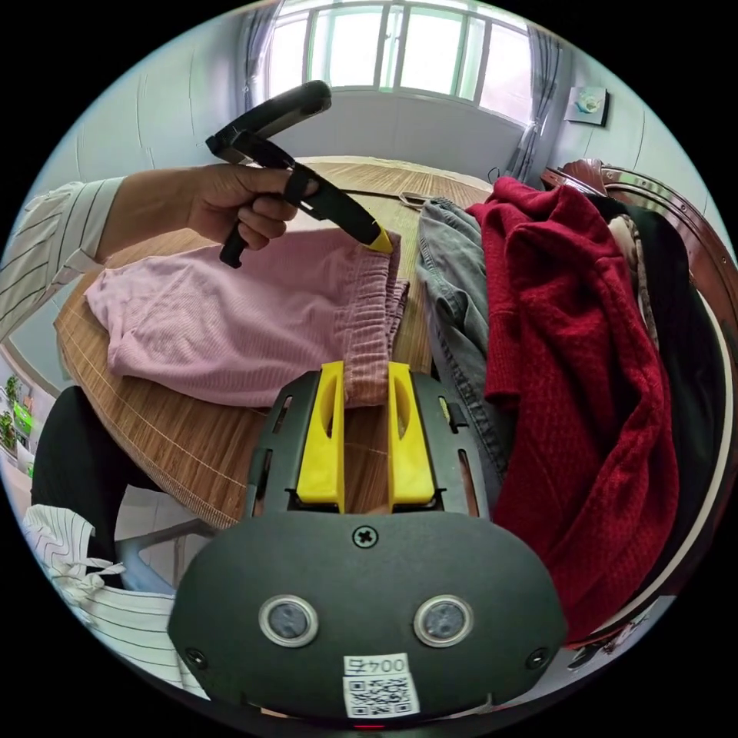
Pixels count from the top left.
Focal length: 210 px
depth from camera for point (x=387, y=217)
Report lengths in m. Just the number. 0.548
Could you estimate how far point (x=528, y=389) is from the camera (m)? Just the number. 0.160
the depth at point (x=420, y=257) (m)? Just the number. 0.394
From where this photo was taken, how far away is point (x=241, y=284) (m)? Just the number. 0.304
How much extra distance from the camera does point (x=439, y=344) have compared with point (x=517, y=297) (m)? Just the number. 0.095
